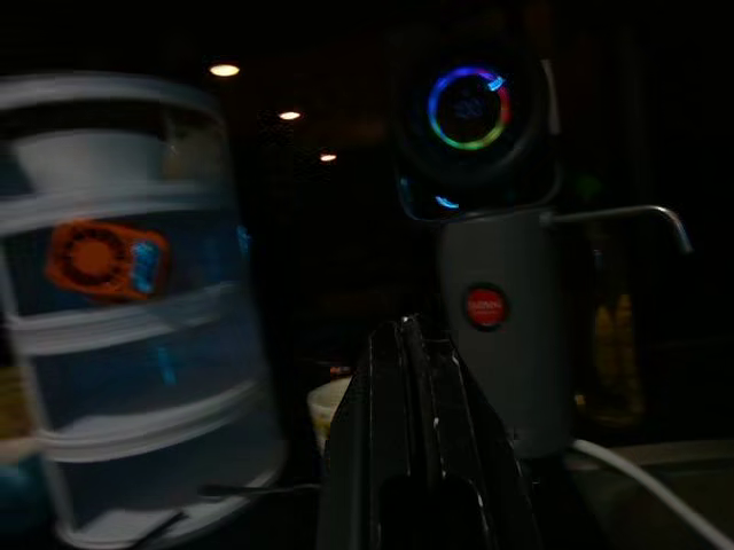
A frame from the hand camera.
camera range to the point at x=119, y=222: 38.3 centimeters.
point-to-point distance the point at x=119, y=222–the point at x=422, y=376: 37.6 centimeters.
shallower of the point at x=117, y=265 and the point at x=422, y=376: The point at x=422, y=376.
depth at the point at x=92, y=457: 39.5 centimeters.
the point at x=112, y=150 depth from viewpoint: 39.2 centimeters.
the point at x=43, y=251 depth from viewpoint: 38.3 centimeters.
the point at x=348, y=465 depth (from camera): 6.9 centimeters.
